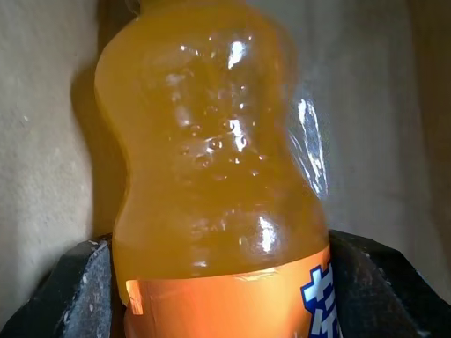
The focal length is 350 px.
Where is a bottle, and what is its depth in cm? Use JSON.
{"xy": [223, 270], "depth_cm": 7.6}
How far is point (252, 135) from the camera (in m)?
0.085
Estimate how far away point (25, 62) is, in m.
0.093
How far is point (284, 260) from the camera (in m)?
0.078
